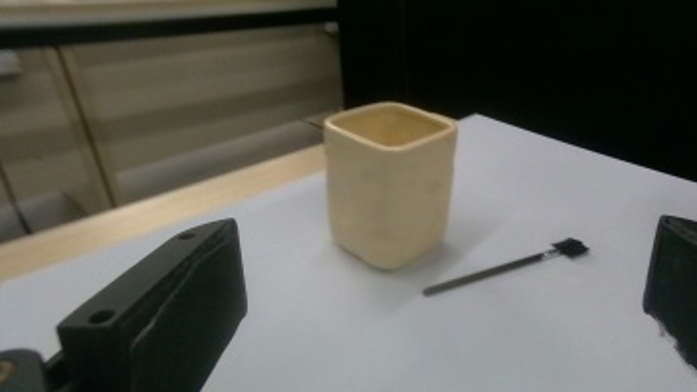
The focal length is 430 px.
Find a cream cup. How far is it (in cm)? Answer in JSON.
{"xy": [391, 183], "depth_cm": 30.0}
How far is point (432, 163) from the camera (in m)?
0.315
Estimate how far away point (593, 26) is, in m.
0.901
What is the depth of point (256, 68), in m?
1.540
